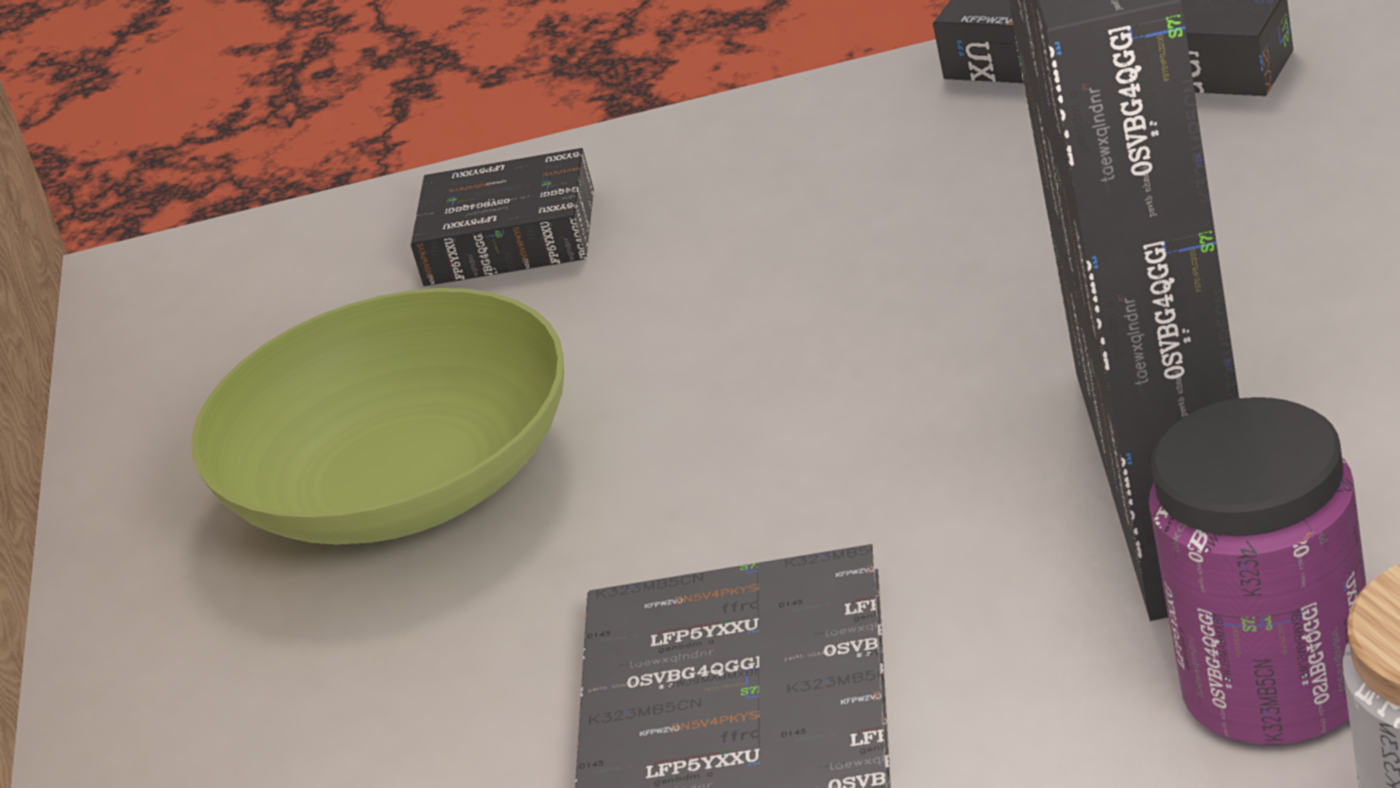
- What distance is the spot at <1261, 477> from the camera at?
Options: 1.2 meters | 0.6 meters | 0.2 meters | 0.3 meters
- 1.2 meters
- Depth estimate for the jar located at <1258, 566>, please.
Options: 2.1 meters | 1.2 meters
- 1.2 meters
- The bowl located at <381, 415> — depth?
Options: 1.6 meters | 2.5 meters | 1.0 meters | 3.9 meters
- 1.6 meters
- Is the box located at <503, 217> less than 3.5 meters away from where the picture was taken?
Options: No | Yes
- Yes
